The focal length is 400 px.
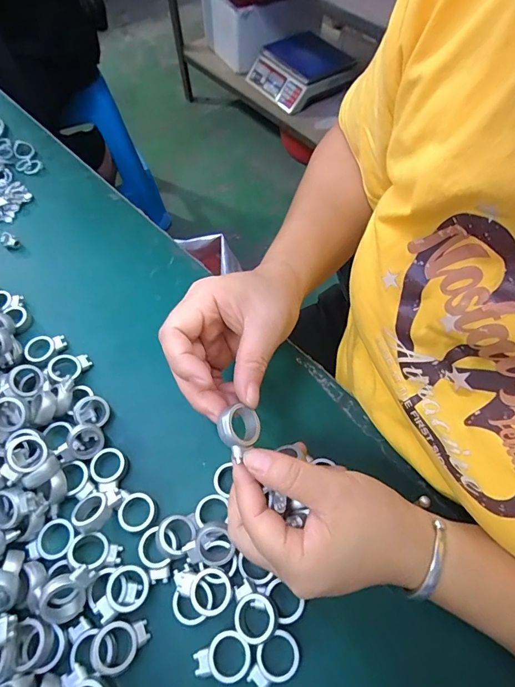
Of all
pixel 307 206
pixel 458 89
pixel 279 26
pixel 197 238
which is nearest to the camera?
pixel 458 89

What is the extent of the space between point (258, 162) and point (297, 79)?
30.4 centimetres

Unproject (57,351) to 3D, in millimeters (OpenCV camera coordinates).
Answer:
(-175, 7, 352)

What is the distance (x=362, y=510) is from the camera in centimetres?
20.9

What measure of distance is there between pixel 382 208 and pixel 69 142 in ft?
3.409

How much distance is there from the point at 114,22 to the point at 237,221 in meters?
1.112

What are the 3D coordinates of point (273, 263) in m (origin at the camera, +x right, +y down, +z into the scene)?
(0.011, -0.057, 0.288)

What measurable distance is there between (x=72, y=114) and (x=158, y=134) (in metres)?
0.567

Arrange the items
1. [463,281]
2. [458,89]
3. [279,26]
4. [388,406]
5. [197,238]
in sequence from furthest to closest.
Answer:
[279,26] → [197,238] → [388,406] → [463,281] → [458,89]

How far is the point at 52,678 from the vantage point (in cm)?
23.4

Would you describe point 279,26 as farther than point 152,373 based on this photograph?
Yes

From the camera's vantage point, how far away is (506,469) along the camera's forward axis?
196mm

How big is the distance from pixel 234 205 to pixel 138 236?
41.76 inches

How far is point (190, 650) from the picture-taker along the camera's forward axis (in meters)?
0.247

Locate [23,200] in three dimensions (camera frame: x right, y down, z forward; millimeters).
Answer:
(-262, -161, 450)

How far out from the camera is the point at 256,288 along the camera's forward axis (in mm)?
263

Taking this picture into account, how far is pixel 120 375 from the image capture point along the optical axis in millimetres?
350

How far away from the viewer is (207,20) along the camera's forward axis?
126.9 cm

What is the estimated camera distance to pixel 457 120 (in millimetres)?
185

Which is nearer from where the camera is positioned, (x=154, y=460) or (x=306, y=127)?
(x=154, y=460)

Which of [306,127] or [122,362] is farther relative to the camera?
[306,127]

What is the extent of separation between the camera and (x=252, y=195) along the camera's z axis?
143.8 centimetres

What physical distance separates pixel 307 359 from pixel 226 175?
1291mm
